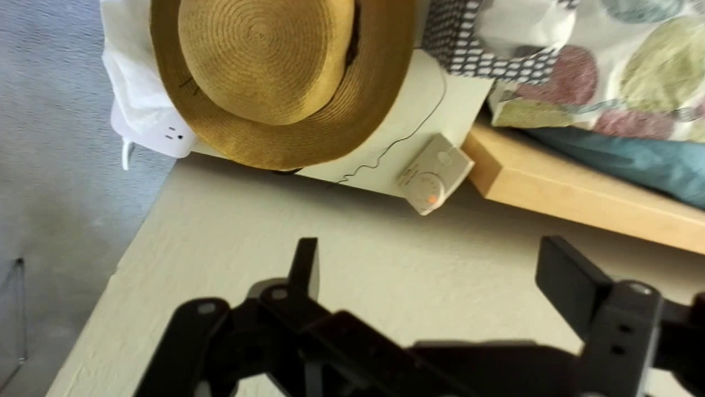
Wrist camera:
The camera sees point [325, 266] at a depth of 50.8 cm.
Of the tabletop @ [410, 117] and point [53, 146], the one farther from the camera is point [53, 146].
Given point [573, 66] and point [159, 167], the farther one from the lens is point [159, 167].
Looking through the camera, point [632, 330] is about 9.1 cm away.
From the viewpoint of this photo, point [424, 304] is 51.0 cm away.
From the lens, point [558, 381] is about 8.4 cm away.
